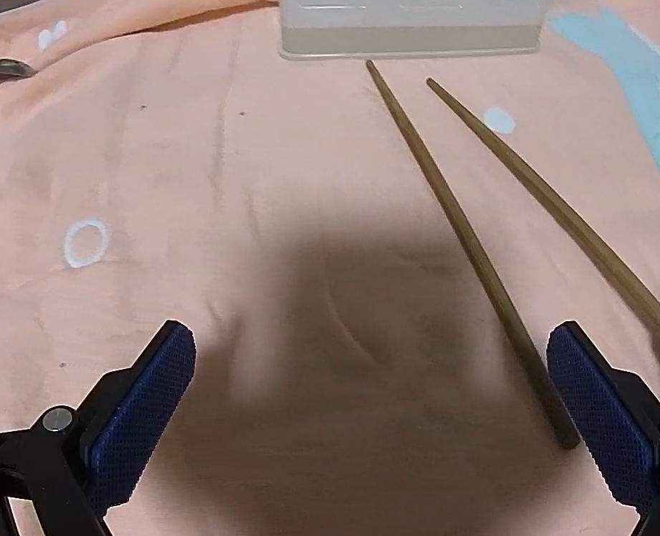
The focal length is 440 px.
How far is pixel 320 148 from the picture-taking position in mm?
216

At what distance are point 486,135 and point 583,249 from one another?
8.2cm

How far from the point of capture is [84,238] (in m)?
0.190

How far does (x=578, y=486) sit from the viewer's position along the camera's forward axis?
127mm

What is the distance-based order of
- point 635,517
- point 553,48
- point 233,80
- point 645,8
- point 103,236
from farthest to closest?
point 645,8, point 553,48, point 233,80, point 103,236, point 635,517

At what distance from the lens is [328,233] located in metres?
0.189

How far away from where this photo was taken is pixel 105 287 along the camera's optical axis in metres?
0.176

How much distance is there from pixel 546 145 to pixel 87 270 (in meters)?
0.243

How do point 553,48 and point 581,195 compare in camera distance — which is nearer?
point 581,195

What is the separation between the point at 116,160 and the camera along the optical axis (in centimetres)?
21.6

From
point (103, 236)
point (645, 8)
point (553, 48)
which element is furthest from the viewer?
point (645, 8)

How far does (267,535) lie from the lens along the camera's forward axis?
12.7cm

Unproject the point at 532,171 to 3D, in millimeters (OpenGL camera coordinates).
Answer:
(104, 48, -205)

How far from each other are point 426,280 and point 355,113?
108 mm

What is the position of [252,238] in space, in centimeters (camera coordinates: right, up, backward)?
(-3.4, 1.2, -18.8)

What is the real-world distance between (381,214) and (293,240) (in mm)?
41

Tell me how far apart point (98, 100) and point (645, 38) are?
465mm

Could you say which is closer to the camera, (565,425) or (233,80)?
(565,425)

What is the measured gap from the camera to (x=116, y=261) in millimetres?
182

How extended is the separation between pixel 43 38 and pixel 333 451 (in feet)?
1.257

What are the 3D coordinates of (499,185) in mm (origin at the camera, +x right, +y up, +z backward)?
(82, 39, -200)

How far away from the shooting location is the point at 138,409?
87mm
